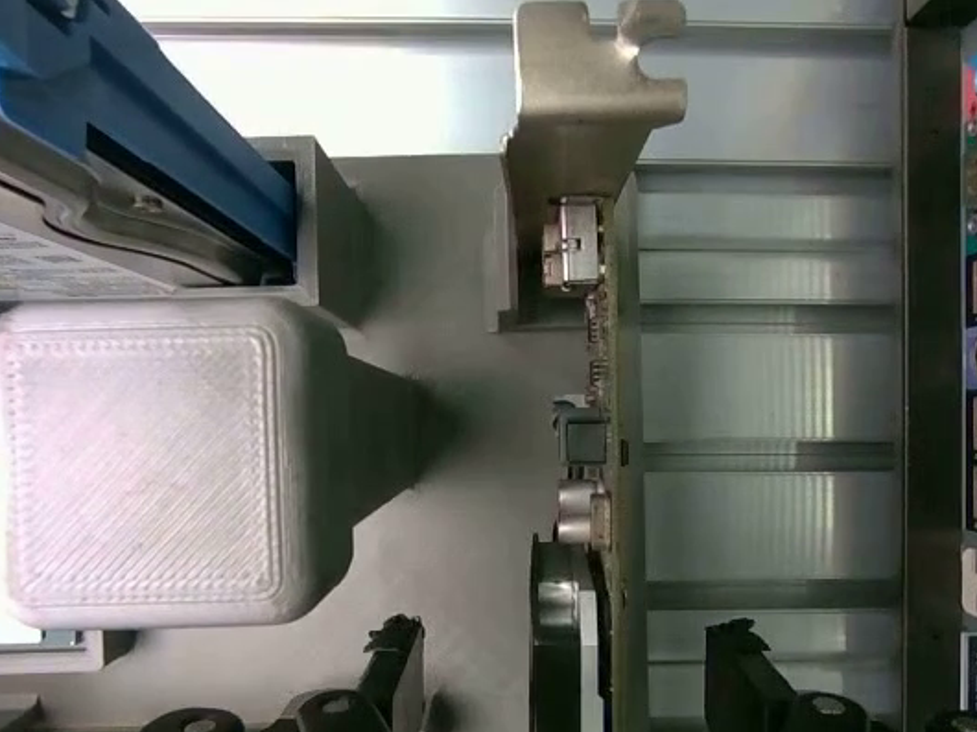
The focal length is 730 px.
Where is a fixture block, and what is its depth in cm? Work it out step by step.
Position in the image: (141, 454)
Edge pixels: (214, 300), (224, 626)
Size in the image = √((224 − 214)² + (626 − 300)²) = 326 px
Actual size ≈ 2.8 cm
Depth = focal length × actual size ÷ size in the image = 730 × 2.8 ÷ 326 = 6.3 cm
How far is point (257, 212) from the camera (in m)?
0.145
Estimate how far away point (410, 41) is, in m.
0.209
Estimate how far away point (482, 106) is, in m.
0.209
